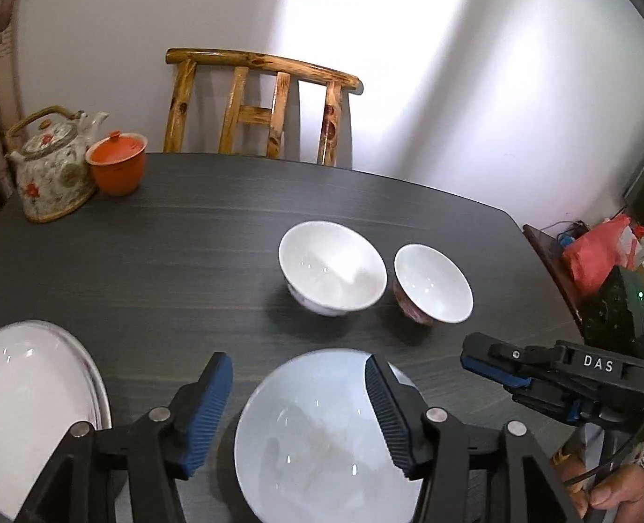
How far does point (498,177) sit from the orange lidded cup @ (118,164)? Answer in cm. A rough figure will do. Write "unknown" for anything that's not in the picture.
~99 centimetres.
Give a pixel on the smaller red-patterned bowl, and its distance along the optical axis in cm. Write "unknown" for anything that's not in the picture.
(434,283), 35 centimetres
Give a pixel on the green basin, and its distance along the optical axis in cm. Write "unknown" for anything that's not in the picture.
unknown
